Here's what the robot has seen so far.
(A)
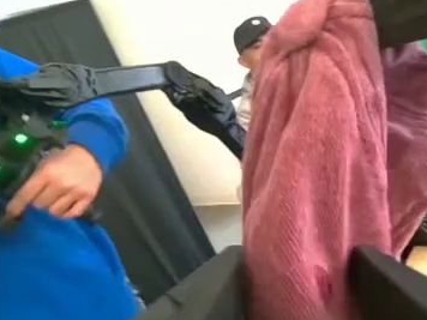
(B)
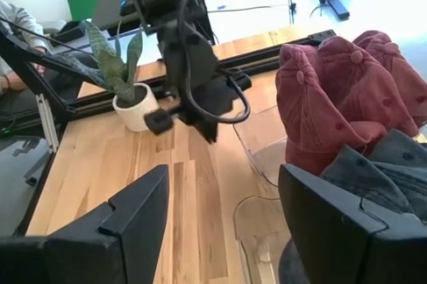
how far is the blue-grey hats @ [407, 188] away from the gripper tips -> 0.25 m in a straight line.
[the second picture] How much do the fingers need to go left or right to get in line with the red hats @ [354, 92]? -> Around 0.19 m to the right.
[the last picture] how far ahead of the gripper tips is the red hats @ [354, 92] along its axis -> Close to 0.27 m.
